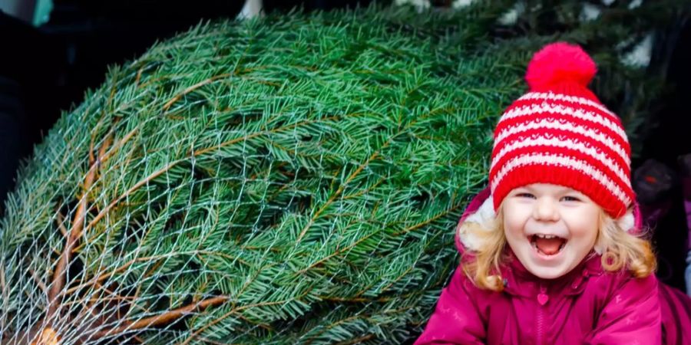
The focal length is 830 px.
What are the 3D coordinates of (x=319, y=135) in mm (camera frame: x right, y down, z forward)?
(-39, -55, 1218)

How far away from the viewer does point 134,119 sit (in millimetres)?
1236

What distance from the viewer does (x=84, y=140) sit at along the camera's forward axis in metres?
1.26

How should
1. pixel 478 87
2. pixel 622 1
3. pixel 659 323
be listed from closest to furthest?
pixel 659 323
pixel 478 87
pixel 622 1

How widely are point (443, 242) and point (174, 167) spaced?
0.41 m

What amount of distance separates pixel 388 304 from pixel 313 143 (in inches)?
10.2

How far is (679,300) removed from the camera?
1307mm

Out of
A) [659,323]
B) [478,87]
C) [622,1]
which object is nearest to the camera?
[659,323]

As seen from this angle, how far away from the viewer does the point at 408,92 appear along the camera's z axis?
4.31 ft

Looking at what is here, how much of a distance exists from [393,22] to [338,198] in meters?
0.52

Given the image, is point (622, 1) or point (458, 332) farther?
point (622, 1)

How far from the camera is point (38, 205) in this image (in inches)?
48.2

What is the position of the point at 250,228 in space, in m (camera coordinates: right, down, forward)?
(-0.14, 0.08, 1.19)

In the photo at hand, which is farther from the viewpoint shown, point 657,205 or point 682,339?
point 657,205

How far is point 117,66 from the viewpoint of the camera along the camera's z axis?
136 centimetres

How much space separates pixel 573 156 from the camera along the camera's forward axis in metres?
1.10

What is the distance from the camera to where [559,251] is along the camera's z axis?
3.68 feet

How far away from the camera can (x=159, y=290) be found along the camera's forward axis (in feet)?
3.86

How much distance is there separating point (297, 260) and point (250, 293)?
3.1 inches

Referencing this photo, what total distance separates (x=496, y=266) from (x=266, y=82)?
441mm

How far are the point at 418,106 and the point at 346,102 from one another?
4.9 inches

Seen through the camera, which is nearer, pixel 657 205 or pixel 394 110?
pixel 394 110

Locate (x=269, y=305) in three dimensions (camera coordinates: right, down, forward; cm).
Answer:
(-10, 18, 114)
